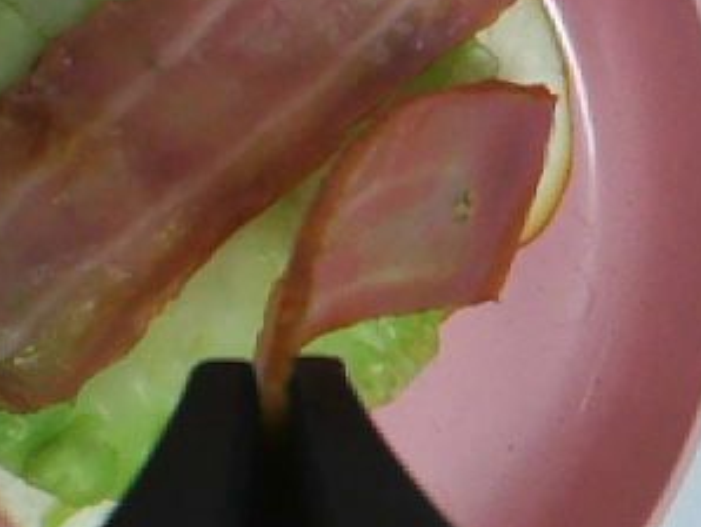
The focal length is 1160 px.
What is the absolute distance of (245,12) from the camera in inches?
7.53

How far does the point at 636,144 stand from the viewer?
9.51 inches

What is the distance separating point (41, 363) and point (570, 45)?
12.4cm

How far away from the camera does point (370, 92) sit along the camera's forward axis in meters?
0.199

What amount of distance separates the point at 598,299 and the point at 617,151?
3.1 centimetres

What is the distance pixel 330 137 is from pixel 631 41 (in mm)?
73

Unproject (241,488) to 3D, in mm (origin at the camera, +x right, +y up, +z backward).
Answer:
(-9, -18, -94)

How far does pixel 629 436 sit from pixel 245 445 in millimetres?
158

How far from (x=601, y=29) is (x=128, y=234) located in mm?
108

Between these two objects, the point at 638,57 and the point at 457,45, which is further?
the point at 638,57

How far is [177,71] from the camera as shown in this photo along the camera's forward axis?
18.9 centimetres

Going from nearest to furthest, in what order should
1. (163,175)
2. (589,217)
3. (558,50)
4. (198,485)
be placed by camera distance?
(198,485), (163,175), (558,50), (589,217)

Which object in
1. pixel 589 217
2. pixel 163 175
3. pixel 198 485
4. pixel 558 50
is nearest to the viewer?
pixel 198 485

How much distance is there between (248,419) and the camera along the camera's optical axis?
0.104m

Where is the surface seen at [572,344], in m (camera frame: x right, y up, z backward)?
(0.046, -0.016, -0.250)

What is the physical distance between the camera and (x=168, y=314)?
0.193 m

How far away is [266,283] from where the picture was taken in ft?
0.655

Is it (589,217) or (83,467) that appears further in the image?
(589,217)

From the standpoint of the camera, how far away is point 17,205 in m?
0.180

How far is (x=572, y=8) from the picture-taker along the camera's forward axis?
0.768 feet

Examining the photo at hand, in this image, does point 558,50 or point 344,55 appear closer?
point 344,55

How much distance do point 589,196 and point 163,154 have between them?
0.326 feet

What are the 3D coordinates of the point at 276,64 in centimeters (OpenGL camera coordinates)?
(-1.2, 3.3, -19.3)
